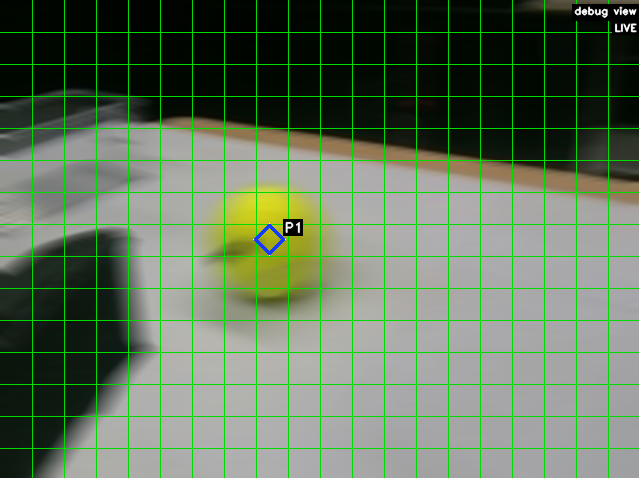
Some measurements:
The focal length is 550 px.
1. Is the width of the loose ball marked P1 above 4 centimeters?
Yes
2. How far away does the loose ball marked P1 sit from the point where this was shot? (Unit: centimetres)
28.8
